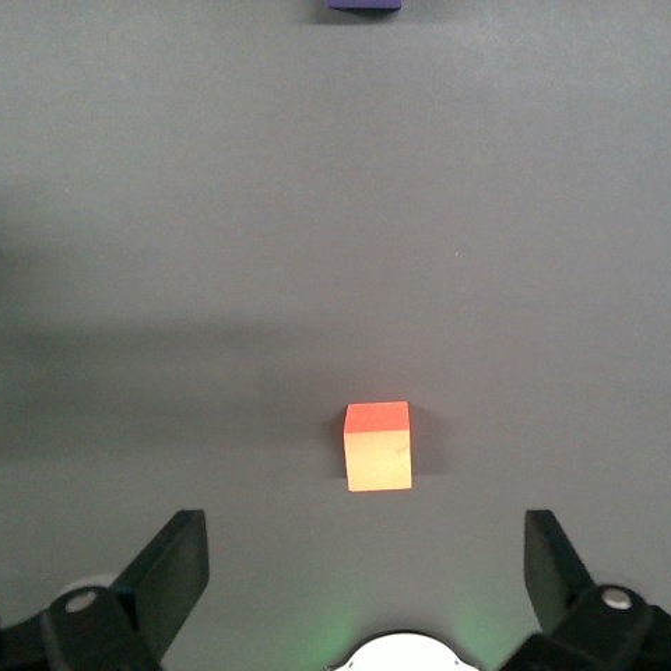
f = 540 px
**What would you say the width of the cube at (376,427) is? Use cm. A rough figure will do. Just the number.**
6

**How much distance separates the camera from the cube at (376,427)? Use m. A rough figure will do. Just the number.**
0.51

